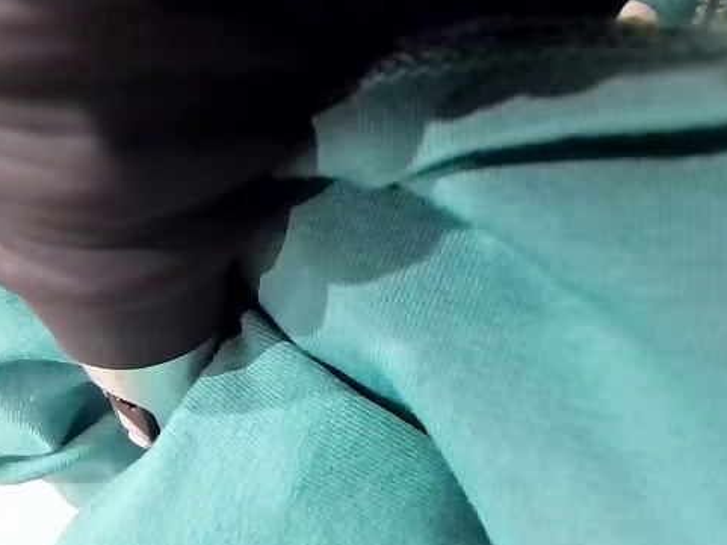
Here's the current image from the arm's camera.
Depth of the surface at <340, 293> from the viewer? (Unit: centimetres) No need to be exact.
That's 6 centimeters.
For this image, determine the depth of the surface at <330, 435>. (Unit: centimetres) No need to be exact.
That's 6 centimeters.
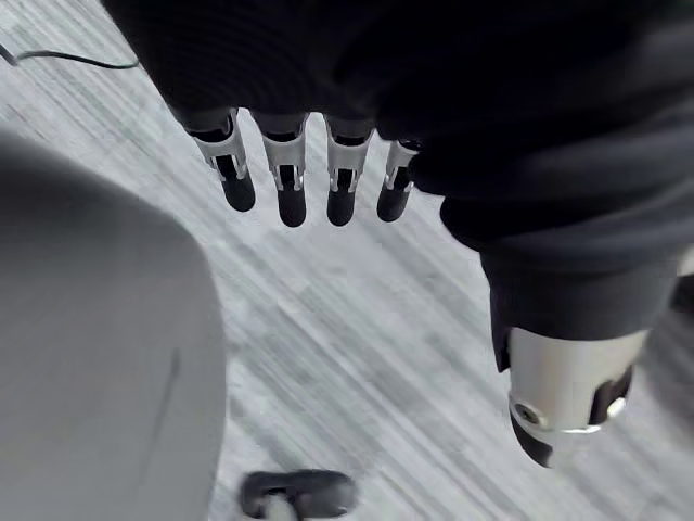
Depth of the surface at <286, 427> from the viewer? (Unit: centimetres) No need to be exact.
That's 53 centimeters.
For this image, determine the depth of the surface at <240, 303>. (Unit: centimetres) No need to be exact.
That's 54 centimeters.
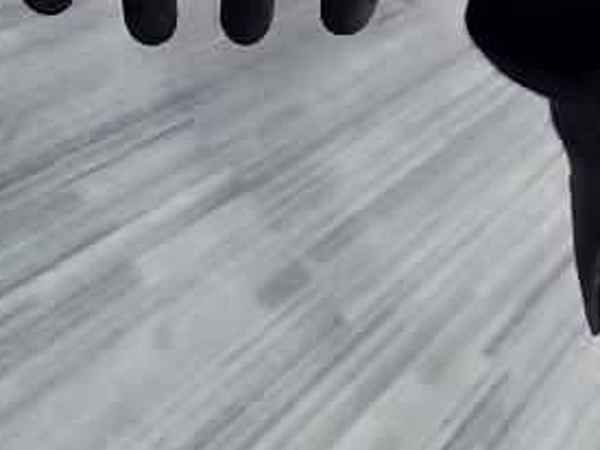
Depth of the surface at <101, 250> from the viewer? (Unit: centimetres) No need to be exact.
That's 67 centimeters.
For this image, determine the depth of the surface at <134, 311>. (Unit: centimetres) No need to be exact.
That's 66 centimeters.
